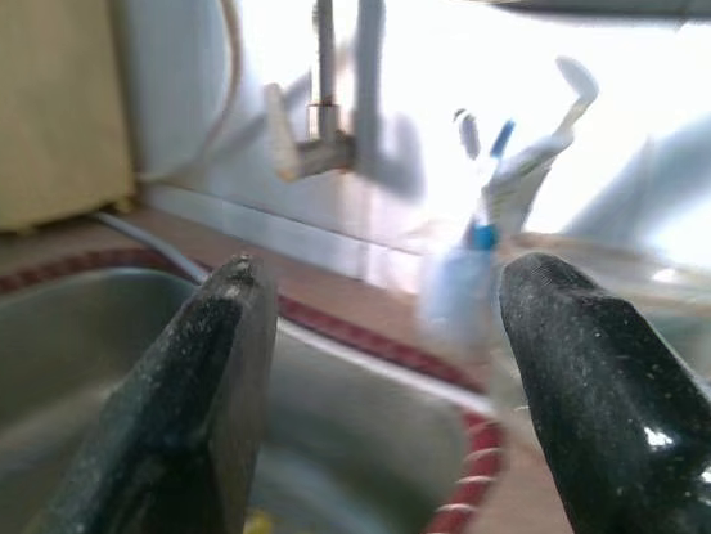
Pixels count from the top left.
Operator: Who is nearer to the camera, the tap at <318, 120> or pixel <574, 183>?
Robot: Pixel <574, 183> is the nearer one.
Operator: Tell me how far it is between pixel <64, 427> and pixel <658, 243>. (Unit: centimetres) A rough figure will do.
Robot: Looks like 50 cm.
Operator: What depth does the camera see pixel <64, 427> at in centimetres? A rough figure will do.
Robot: Somewhere near 47 cm.
